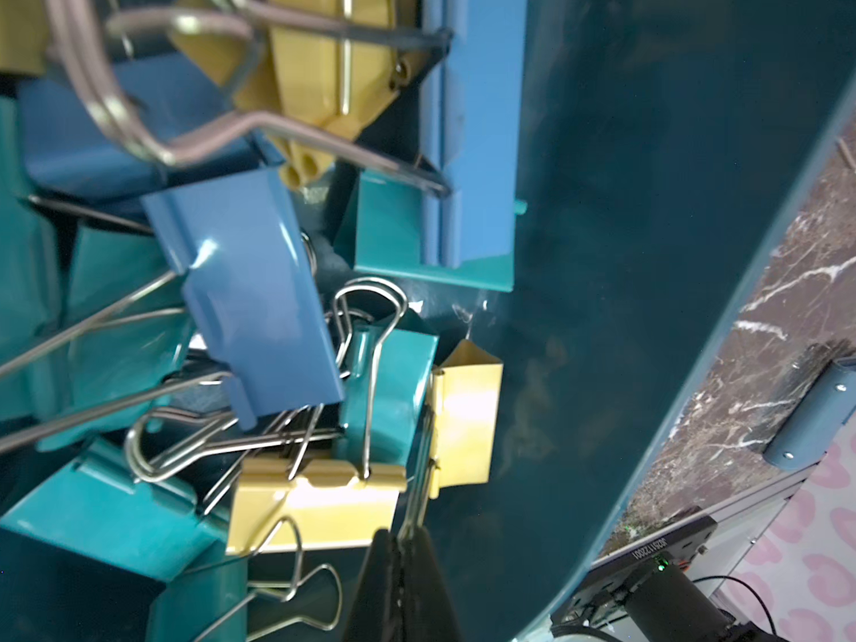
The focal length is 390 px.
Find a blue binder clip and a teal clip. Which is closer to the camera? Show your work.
Blue binder clip: at (224, 223), depth: about 7.4 cm
Teal clip: at (121, 521), depth: about 9.9 cm
Depths: 7.4 < 9.9
Closer: blue binder clip
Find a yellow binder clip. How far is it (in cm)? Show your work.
Pixel: (468, 376)
Edge pixels: (453, 485), (472, 343)
Size in pixels = sqrt((472 - 453)^2 + (485 - 343)^2) = 143 px
True size: about 5.1 cm
Distance from the camera = focal length * true size / size in pixels = 390 * 5.1 / 143 = 13.9 cm
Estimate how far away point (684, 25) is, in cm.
8.0
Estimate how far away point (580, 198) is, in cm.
10.5
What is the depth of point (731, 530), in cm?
46.2
